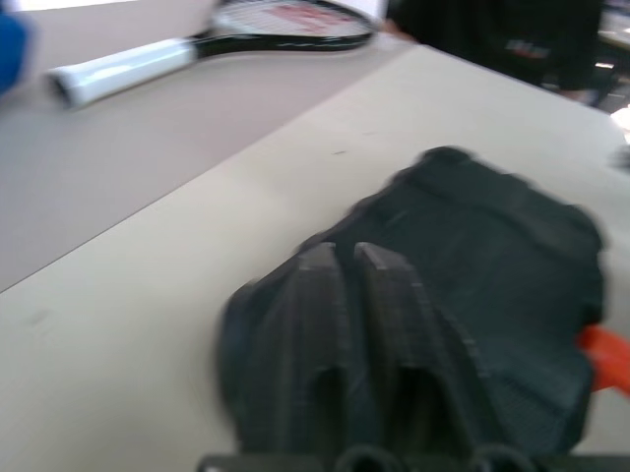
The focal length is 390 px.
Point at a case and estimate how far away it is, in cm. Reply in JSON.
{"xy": [501, 247], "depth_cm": 20.6}
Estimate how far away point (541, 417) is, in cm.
13.6
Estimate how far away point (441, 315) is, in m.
0.070
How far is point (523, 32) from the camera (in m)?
0.867
